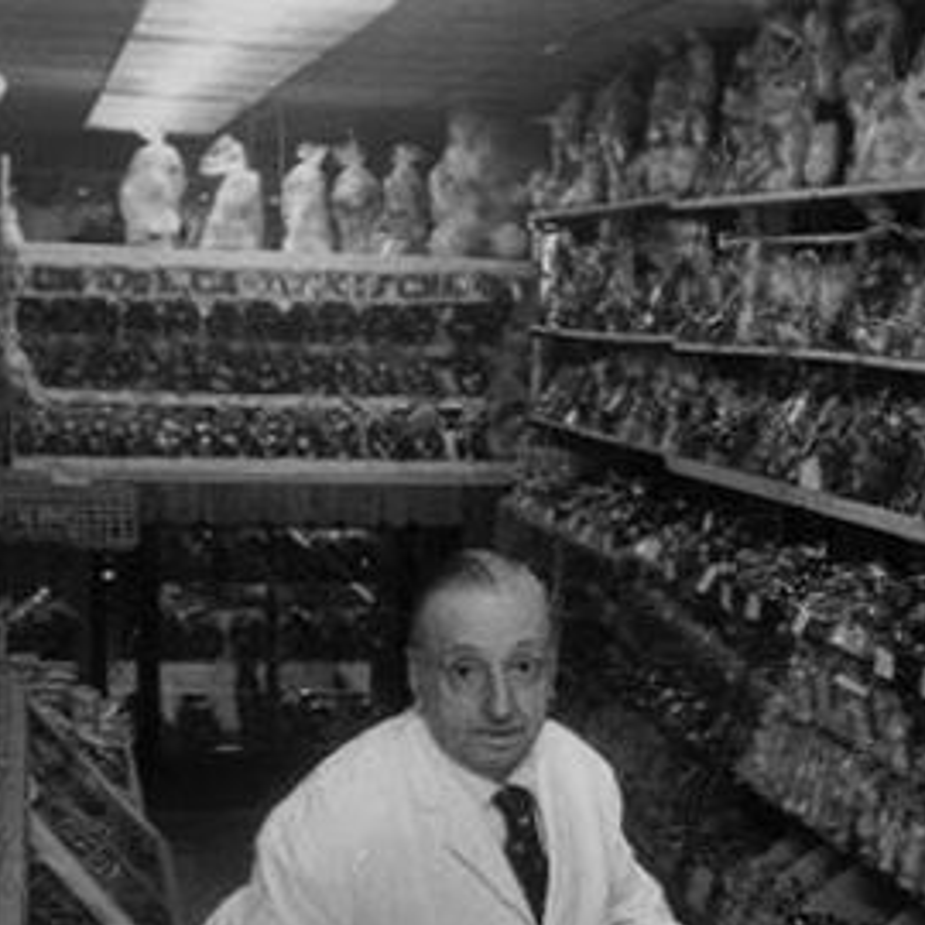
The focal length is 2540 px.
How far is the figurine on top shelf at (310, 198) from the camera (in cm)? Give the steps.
Endpoints: (304, 143), (307, 254)
Real span: about 31.8 cm
Span in pixels = sqrt((307 - 304)^2 + (254 - 143)^2) = 111 px
Depth = focal length * real span / span in pixels = 2540 * 31.8 / 111 = 727.7 cm
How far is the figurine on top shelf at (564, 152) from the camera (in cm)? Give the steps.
Endpoints: (577, 93), (562, 211)
Real span: about 33.7 cm
Span in pixels = sqrt((577 - 562)^2 + (211 - 93)^2) = 119 px
Depth = focal length * real span / span in pixels = 2540 * 33.7 / 119 = 719.3 cm
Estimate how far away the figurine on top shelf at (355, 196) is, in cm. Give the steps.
Endpoints: (358, 139), (353, 253)
Real span: about 33.2 cm
Span in pixels = sqrt((358 - 353)^2 + (253 - 139)^2) = 114 px
Depth = focal length * real span / span in pixels = 2540 * 33.2 / 114 = 739.7 cm
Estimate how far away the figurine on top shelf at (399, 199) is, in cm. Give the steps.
Endpoints: (401, 142), (401, 255)
Real span: about 32.7 cm
Span in pixels = 255 - 142 = 113 px
Depth = focal length * real span / span in pixels = 2540 * 32.7 / 113 = 735.0 cm
